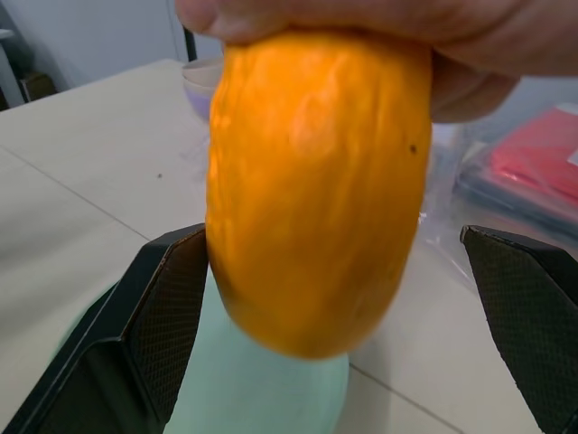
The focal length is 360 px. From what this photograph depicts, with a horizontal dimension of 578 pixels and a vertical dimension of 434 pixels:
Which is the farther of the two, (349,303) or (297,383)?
(297,383)

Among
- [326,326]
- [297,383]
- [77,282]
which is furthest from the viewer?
[77,282]

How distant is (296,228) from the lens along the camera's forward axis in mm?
66

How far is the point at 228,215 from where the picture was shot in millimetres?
75

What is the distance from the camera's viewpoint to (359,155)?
0.063 metres

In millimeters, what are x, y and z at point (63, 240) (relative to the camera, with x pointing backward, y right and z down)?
(-366, -229, 25)

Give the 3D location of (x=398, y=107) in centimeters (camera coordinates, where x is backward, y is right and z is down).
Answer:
(-6.5, 2.1, -2.0)

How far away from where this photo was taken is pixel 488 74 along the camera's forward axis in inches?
2.94

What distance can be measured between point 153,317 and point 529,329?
74 millimetres

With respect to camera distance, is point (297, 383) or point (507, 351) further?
point (297, 383)

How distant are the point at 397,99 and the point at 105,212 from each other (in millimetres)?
414

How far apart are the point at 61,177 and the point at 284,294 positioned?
1.599 ft

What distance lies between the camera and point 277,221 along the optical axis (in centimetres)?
6.7

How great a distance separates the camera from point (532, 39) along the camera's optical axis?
64 millimetres

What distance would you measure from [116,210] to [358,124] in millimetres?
409

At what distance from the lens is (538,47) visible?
65 millimetres

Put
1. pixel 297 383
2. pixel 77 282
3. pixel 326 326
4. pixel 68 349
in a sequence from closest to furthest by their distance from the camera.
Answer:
pixel 68 349 < pixel 326 326 < pixel 297 383 < pixel 77 282

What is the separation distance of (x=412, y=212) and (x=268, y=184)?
0.031 m

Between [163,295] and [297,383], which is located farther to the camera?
[297,383]

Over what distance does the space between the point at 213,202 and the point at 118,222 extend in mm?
358

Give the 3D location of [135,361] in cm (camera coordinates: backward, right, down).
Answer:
(-5.9, -2.5, 2.4)

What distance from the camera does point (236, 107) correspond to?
0.234 ft

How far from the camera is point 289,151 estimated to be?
6.3cm
